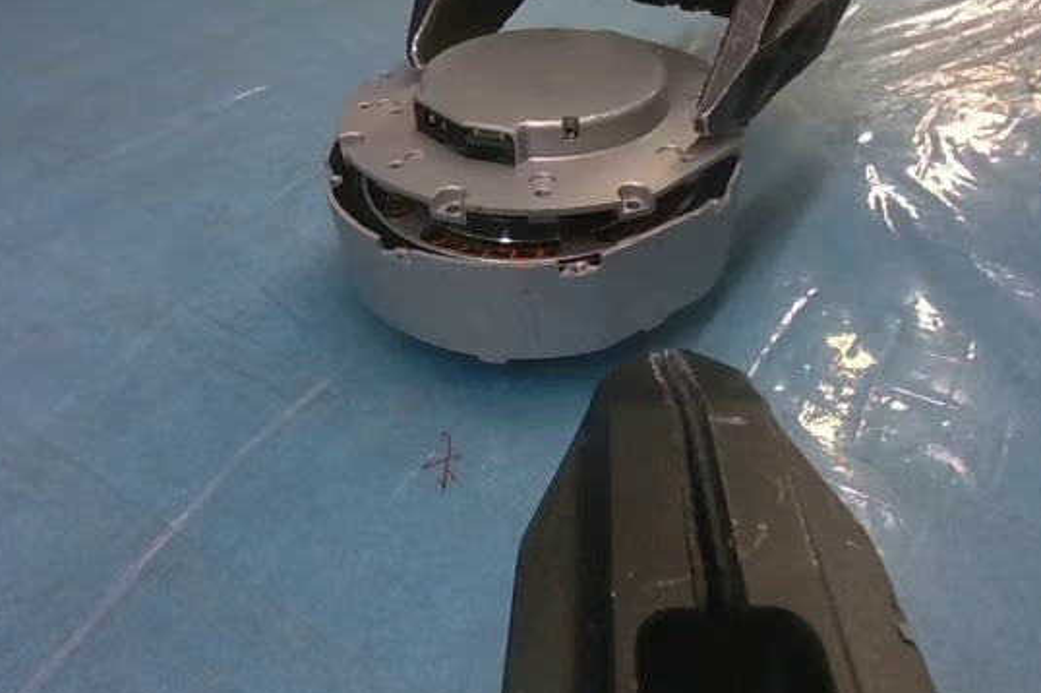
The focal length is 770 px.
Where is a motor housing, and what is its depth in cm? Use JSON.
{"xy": [538, 293], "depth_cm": 14.9}
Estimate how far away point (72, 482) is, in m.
0.159
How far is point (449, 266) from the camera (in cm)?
14.7
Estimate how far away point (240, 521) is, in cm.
15.0
